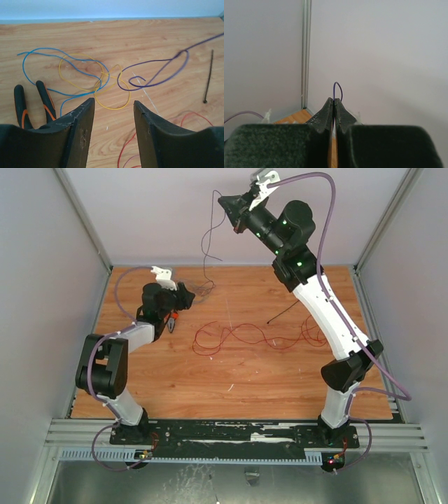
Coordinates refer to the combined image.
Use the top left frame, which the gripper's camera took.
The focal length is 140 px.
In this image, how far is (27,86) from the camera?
26.6 cm

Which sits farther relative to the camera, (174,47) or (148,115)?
(174,47)

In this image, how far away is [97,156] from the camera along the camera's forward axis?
0.248 metres

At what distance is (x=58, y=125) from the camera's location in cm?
7.6

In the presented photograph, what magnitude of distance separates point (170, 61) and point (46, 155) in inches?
16.39

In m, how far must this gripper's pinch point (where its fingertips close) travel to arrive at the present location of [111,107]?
0.149

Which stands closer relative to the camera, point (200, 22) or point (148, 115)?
point (148, 115)

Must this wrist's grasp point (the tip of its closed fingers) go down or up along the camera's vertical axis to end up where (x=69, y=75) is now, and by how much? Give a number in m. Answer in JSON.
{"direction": "up", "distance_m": 0.039}

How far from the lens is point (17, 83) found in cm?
26.4

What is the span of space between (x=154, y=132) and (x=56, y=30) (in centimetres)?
36.0

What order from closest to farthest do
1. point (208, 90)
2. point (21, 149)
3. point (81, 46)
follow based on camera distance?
1. point (21, 149)
2. point (81, 46)
3. point (208, 90)

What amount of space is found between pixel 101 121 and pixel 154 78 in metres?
0.182

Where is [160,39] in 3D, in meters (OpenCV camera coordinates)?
(0.150, -0.146, 0.440)

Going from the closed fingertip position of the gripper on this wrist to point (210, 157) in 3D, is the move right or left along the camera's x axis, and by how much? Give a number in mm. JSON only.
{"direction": "right", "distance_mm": 25}

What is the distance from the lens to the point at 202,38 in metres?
0.512

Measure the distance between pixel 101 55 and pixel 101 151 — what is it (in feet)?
0.729

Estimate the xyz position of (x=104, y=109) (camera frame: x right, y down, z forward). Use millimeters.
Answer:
(-20, 52, 289)

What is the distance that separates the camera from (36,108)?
0.835ft

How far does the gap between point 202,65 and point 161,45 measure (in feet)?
0.502

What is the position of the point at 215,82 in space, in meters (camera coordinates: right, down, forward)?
(0.320, -0.010, 0.426)

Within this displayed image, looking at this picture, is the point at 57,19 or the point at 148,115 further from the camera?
the point at 57,19

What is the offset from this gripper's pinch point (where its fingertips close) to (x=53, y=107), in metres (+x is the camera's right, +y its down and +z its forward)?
(-0.109, 0.022, 0.096)

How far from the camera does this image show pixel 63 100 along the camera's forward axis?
0.275 m

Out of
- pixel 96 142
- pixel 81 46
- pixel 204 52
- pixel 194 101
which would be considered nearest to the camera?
pixel 96 142

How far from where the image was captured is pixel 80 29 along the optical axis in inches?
14.45

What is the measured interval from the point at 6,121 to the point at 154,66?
35.4 centimetres

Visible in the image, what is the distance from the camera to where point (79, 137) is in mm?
87
